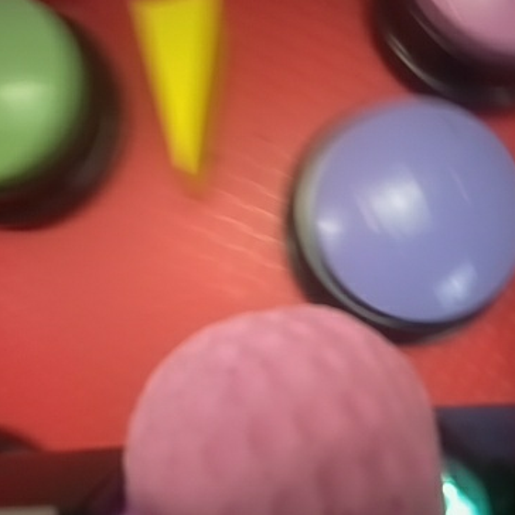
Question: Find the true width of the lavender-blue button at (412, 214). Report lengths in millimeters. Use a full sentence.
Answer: The estimated width of the lavender-blue button at (412, 214) is 73 millimeters.

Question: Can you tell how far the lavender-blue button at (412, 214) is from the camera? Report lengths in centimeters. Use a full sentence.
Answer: In camera coordinates, the lavender-blue button at (412, 214) has a depth of 14.5 centimeters.

